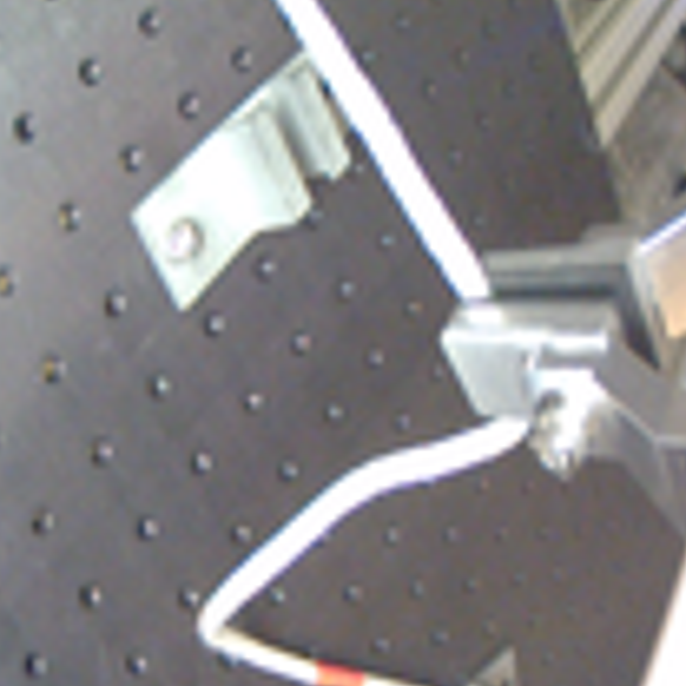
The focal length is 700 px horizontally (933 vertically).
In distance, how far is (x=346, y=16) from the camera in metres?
0.259

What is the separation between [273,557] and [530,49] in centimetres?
22.4

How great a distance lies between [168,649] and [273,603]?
0.139ft

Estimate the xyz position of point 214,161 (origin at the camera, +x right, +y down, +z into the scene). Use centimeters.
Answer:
(-4.2, -4.5, 22.4)

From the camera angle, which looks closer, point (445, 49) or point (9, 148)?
point (9, 148)

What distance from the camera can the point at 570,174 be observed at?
349 millimetres

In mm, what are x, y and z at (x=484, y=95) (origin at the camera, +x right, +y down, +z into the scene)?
(65, -84, 307)

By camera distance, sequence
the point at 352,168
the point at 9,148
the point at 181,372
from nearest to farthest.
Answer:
1. the point at 9,148
2. the point at 181,372
3. the point at 352,168

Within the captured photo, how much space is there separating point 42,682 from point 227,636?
0.210ft

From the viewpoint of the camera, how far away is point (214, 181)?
8.84 inches

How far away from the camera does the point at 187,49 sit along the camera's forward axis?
220mm

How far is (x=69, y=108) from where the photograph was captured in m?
0.197

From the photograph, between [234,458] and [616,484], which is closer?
[234,458]

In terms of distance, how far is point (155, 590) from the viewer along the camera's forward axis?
0.714 feet

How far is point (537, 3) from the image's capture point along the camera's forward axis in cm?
33.2

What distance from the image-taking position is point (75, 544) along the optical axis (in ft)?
0.661

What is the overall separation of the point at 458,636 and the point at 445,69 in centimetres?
18.9

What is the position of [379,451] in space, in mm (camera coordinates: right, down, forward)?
(14, 32, 273)

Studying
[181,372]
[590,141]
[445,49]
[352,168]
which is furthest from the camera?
[590,141]

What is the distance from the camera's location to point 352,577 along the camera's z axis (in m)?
0.267

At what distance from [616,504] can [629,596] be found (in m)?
0.053

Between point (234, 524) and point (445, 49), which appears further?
point (445, 49)

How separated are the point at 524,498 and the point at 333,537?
0.115 m
